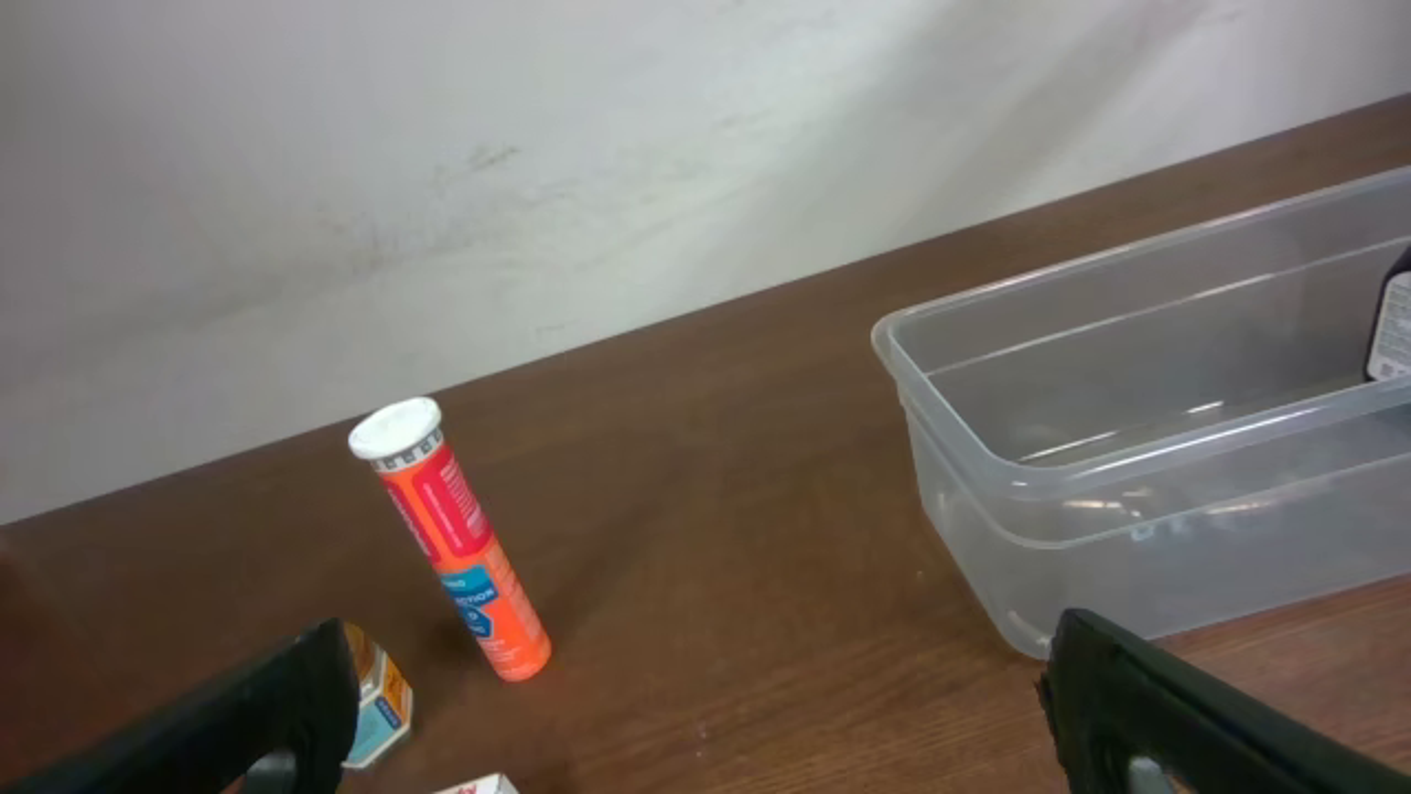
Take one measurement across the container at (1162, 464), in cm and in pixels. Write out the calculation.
True size ≈ 15.7 cm
Edges: (1138, 244), (1240, 614)
Size in the image = √((1240 - 1138)² + (614 - 244)²) = 384 px
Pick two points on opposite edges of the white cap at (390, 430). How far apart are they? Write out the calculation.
True size ≈ 3.2 cm
Edges: (352, 447), (437, 410)
Size in the image = √((437 - 352)² + (447 - 410)²) = 93 px
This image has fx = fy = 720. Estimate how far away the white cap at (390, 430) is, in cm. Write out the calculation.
Depth = focal length × true size / size in the image = 720 × 3.2 / 93 = 24.8 cm
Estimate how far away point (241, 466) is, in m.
0.597
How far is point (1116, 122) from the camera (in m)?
0.622
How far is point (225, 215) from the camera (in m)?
0.541
